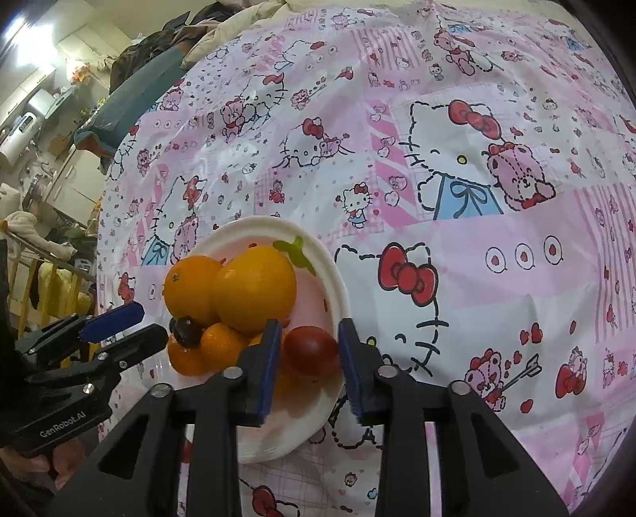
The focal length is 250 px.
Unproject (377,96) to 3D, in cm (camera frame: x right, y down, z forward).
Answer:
(7.6, -18.3, 21.4)

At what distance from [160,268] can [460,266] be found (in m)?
0.29

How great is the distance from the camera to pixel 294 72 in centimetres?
27.0

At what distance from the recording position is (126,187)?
34.5 cm

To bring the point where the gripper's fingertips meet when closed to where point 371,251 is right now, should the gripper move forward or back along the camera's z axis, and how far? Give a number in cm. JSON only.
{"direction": "forward", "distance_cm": 3.1}

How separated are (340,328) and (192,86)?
0.53m

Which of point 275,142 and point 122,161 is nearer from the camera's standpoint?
point 275,142

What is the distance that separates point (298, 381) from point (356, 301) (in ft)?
0.20

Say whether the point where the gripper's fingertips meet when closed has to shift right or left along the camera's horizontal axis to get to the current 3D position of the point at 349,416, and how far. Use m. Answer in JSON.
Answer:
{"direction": "right", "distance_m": 0.024}

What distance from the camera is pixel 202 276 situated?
0.18m

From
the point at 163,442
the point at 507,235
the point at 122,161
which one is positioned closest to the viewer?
the point at 163,442

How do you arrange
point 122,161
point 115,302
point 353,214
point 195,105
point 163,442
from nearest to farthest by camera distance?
point 163,442, point 353,214, point 115,302, point 122,161, point 195,105

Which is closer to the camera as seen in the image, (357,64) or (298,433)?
(298,433)

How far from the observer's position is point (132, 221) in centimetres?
30.4

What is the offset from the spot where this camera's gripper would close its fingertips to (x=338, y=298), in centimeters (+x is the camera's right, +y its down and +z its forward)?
(1.7, -1.6, 1.6)

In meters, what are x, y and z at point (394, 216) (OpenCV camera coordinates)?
(0.060, -0.034, 0.161)

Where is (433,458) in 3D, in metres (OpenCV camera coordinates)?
(0.071, 0.110, 0.093)

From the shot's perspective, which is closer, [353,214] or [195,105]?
[353,214]

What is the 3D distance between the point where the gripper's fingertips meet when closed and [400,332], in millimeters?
52

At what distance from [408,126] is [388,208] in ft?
0.31

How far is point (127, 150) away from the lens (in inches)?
13.03

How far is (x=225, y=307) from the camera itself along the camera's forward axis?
15.7 cm

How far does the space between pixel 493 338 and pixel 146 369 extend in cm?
30.8

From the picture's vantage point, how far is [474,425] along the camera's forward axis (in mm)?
48

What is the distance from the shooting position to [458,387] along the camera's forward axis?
0.206ft

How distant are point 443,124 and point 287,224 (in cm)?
16.3

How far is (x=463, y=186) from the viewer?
0.14 meters
